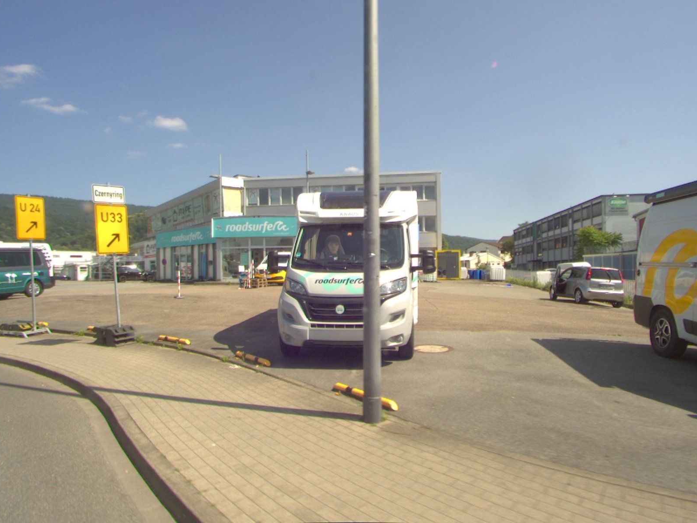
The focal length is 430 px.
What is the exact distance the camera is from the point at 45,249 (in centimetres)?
1838

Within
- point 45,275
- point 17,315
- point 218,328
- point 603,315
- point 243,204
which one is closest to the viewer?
point 218,328

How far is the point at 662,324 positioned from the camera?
6.73 m

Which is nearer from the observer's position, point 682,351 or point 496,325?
point 682,351

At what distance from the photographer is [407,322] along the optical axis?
5954mm

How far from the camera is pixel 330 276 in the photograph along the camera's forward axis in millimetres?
6144

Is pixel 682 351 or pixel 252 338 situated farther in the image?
pixel 252 338

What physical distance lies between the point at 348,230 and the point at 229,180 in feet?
143

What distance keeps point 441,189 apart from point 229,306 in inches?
1428

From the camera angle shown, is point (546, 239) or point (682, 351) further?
point (546, 239)

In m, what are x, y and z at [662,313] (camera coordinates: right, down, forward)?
(4.94, 0.79, 6.68)

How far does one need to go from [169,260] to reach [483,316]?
3215 centimetres

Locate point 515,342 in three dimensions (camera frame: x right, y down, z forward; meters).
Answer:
(3.03, 1.42, 7.72)

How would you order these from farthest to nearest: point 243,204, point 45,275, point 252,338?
point 243,204 → point 45,275 → point 252,338

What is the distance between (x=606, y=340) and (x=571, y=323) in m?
2.84

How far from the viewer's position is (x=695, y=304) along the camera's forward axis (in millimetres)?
5923

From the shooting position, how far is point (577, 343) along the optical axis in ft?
25.4

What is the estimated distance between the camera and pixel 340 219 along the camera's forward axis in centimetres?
706

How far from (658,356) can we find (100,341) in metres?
9.91

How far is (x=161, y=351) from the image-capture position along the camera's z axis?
7.51m

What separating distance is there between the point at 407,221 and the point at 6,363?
7.16 metres

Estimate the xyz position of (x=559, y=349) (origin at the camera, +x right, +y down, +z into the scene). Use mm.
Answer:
(3500, 1406, 7071)

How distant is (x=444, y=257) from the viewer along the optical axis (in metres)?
45.2
